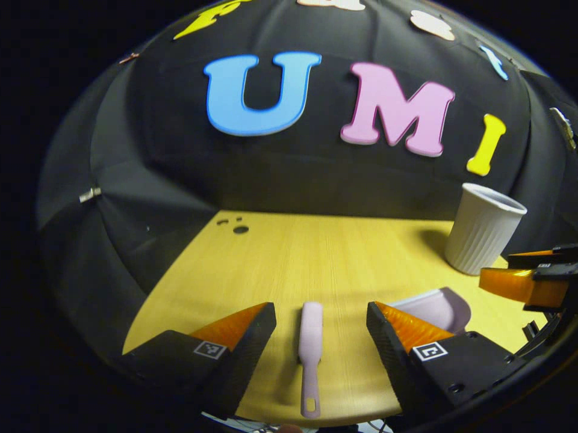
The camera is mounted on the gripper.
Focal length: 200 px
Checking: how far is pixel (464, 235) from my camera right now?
Around 35.0 cm
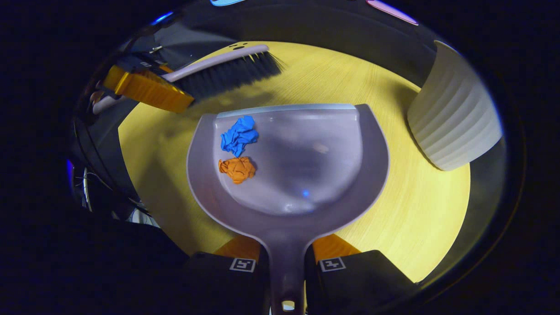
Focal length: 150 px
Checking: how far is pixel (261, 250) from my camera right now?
Around 8.7 cm
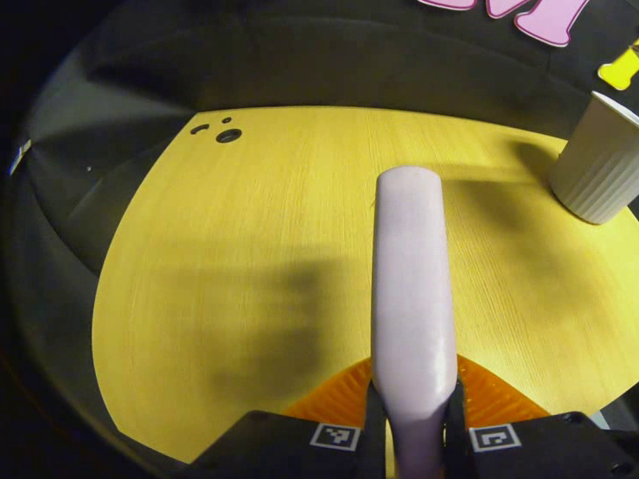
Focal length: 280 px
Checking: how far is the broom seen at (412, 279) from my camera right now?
Around 10.8 cm
